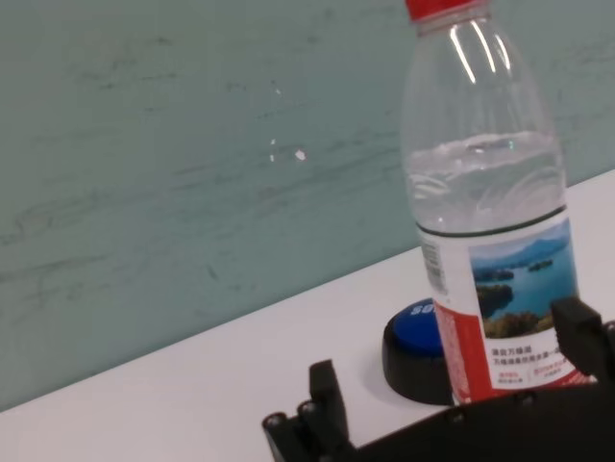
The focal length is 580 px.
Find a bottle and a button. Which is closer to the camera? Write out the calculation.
Bottle: at (490, 207), depth ≈ 22.2 cm
Button: at (416, 342), depth ≈ 34.0 cm
Compare the depths: 22.2 < 34.0
Closer: bottle
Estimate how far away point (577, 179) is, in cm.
65.0
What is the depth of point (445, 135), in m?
0.23
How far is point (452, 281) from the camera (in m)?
0.24
